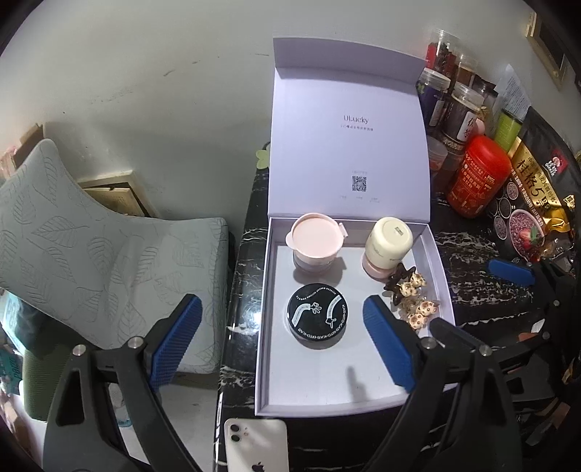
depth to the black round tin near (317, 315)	21.6 cm.
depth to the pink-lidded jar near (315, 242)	22.4 cm.
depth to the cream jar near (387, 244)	21.8 cm.
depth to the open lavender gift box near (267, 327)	23.1 cm.
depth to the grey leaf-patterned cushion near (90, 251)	43.8 cm.
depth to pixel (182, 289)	53.5 cm.
